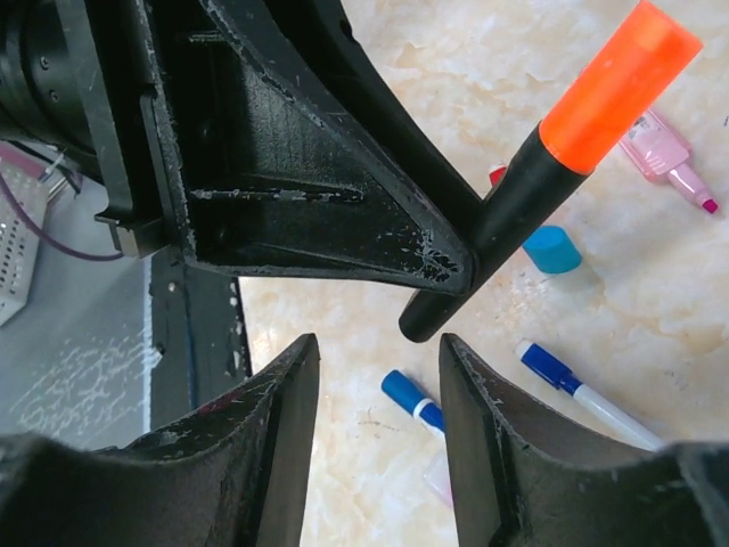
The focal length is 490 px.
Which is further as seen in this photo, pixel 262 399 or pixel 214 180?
pixel 214 180

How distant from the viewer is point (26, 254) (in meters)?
0.794

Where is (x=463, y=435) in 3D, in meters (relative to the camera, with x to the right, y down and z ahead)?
(0.020, 0.033, 0.099)

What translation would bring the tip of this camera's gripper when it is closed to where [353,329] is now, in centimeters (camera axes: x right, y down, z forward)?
(-1.2, 1.9, 21.0)

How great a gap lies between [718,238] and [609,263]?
0.172 ft

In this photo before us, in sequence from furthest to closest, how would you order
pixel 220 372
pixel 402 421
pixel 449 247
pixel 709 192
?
1. pixel 220 372
2. pixel 402 421
3. pixel 709 192
4. pixel 449 247

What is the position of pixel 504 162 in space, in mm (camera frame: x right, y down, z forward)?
(98, -77, 338)

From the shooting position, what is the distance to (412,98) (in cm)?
42.8

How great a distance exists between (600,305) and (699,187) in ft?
0.257

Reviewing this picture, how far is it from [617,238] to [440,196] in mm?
169

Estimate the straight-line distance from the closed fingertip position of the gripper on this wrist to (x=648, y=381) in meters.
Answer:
0.159

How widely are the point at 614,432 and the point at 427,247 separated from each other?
168 millimetres

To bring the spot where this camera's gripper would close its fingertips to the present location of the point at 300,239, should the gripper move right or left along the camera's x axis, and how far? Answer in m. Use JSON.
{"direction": "left", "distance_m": 0.023}

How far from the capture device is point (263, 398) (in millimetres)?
94

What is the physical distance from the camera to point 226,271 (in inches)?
5.77

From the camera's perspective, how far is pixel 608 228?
274 millimetres

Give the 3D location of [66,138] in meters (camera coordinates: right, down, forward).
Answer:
(-0.096, -0.043, 0.163)

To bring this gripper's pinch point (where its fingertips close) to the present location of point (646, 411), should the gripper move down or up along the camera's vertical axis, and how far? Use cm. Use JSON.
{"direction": "down", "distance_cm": 4.5}

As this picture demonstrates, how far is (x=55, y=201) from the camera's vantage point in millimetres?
884

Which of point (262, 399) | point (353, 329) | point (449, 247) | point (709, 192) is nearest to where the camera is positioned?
point (262, 399)

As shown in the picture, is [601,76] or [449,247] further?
[449,247]

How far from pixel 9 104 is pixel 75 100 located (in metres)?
0.033

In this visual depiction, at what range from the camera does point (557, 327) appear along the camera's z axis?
269 millimetres

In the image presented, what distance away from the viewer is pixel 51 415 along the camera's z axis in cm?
56.8

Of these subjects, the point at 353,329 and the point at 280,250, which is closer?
the point at 280,250

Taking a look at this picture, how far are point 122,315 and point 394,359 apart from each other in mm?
378

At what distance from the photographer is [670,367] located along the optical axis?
0.227 meters
